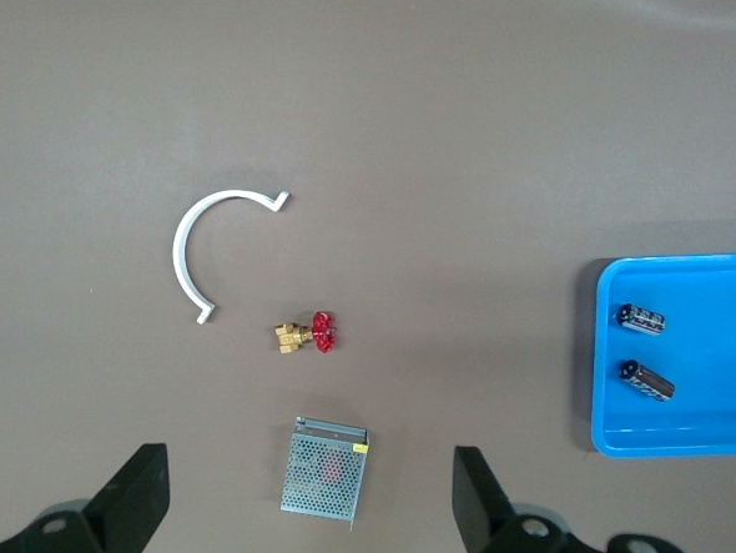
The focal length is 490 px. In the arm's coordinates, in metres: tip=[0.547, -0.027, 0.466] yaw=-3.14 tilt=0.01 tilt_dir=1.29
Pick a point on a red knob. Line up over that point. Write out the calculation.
Red knob: at (324, 328)
Spot straight below the gripper: (334, 302)
Gap right in the image ≈ -0.012 m
Gap up in the image ≈ -0.029 m
Image right, in the arm's axes = (cos(yaw), sin(yaw)) = (cos(-3.14), sin(-3.14)) = (-1.000, -0.002)
Image up, in the arm's axes = (-sin(yaw), cos(yaw)) = (0.002, -1.000)
Move = gap right * image right + gap up * image up = -0.012 * (-1.000, -0.002) + (-0.029) * (0.002, -1.000) = (0.012, 0.029) m
Target = tip + move = (0.547, -0.027) + (0.012, 0.029) = (0.559, 0.002) m
Distance to move = sqrt(0.012^2 + 0.029^2) = 0.031 m
Lined up before moving (within 0.02 m)? 0.031 >= 0.02, so no
